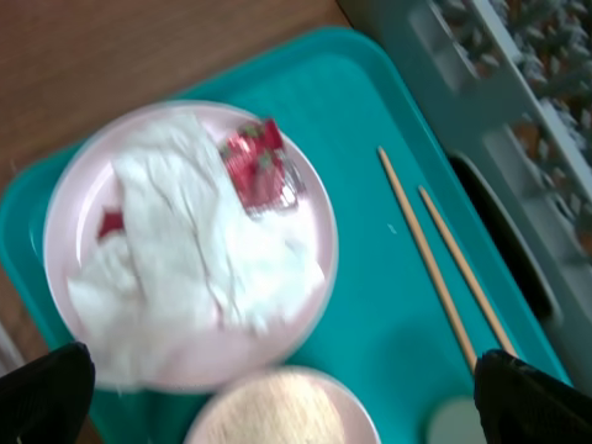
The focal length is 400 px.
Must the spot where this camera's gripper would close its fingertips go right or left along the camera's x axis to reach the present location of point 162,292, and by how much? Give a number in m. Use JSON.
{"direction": "left", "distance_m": 0.080}

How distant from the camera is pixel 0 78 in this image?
0.264 meters

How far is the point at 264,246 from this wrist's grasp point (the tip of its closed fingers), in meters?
0.173

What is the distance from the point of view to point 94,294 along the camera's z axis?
0.249 m

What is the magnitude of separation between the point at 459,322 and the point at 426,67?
0.191 metres

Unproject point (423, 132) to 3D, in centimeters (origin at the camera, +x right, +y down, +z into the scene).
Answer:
(9.7, -6.8, 30.6)

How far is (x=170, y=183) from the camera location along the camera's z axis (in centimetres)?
23.7

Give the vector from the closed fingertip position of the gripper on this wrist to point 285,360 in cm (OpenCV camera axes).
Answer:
(-0.4, 6.4, 18.9)

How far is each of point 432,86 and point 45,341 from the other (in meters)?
0.315

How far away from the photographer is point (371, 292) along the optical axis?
301mm

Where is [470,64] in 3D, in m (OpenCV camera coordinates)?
(0.109, -0.098, 0.252)

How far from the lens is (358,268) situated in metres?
0.300

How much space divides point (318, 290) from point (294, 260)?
27mm

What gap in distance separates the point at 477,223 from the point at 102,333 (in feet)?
0.910

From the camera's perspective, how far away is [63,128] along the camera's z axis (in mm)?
268

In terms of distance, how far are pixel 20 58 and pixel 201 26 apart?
0.126 metres

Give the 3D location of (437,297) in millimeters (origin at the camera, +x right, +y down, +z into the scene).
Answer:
(109, 59, 311)

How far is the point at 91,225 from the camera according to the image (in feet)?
0.840

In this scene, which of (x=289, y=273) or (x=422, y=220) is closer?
(x=289, y=273)

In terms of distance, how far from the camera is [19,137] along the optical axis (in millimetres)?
263

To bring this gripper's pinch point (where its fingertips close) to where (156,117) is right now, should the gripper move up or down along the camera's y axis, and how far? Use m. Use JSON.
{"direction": "up", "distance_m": 0.102}

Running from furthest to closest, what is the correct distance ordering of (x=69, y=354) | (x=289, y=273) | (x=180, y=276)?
(x=289, y=273) → (x=180, y=276) → (x=69, y=354)

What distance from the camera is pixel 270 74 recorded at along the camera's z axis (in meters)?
0.297

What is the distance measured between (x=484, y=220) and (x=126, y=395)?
28.8cm

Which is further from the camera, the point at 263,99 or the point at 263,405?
the point at 263,99

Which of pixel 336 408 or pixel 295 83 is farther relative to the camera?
pixel 295 83

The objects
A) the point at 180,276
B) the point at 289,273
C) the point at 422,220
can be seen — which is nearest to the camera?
the point at 180,276
